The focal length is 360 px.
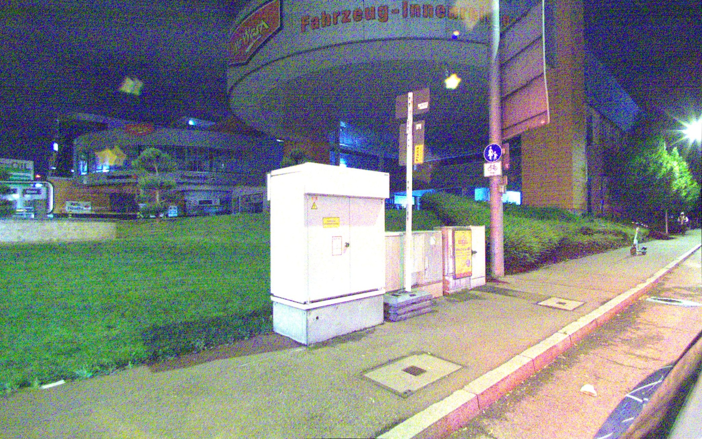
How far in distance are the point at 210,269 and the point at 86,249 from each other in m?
1.98

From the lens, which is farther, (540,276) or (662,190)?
(662,190)

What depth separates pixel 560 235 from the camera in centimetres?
1201

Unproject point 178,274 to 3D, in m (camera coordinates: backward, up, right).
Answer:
(-5.67, -0.89, -2.62)

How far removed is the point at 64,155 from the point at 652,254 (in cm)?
6651

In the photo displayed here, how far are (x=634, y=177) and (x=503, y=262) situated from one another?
94.0 feet

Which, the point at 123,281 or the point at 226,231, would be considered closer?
the point at 123,281

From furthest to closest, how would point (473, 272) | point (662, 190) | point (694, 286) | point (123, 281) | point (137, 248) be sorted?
point (662, 190) → point (694, 286) → point (473, 272) → point (137, 248) → point (123, 281)

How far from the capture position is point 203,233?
9441 millimetres

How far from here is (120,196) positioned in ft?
188

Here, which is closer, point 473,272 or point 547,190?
point 473,272

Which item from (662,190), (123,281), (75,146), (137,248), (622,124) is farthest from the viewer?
(75,146)

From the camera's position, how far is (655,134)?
28870mm

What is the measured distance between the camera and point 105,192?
56.1m

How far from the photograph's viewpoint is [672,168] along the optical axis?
91.6 feet

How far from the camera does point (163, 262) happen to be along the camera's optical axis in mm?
6017

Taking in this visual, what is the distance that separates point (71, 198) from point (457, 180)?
54.9 m

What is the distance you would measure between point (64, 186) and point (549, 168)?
61595 millimetres

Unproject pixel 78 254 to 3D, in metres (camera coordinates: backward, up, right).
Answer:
(-5.67, -0.60, -4.19)

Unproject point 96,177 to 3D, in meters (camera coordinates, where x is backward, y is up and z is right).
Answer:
(-48.91, 4.89, -33.63)

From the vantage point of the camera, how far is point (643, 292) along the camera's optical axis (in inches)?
276

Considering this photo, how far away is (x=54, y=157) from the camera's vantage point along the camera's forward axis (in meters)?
52.6

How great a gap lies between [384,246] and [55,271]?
454 centimetres
